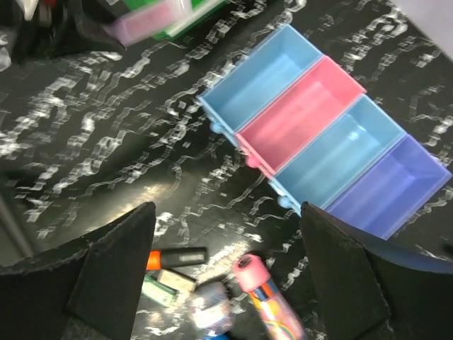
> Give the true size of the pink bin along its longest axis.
I'd guess 18.1 cm.
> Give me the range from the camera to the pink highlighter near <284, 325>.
36.6 cm, roughly.
